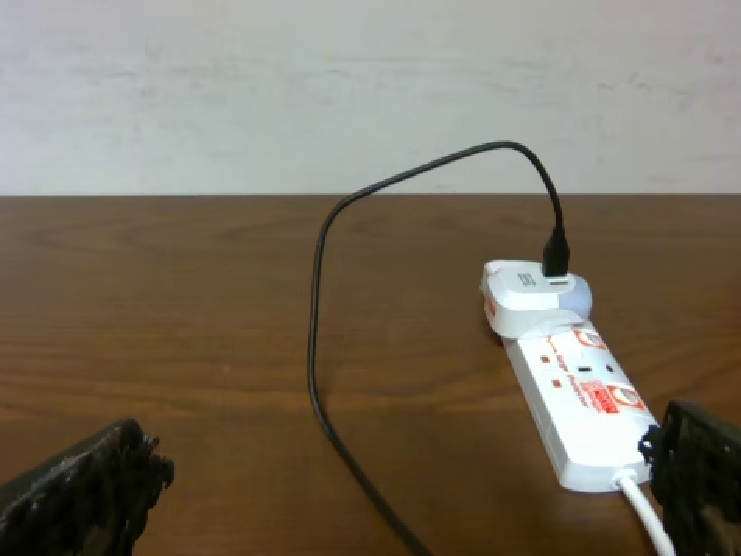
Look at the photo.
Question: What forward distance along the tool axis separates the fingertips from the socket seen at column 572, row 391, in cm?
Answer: About 17.5 centimetres

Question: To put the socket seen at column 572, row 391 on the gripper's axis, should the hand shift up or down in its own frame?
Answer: Down

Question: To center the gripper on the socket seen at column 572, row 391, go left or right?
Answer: Right

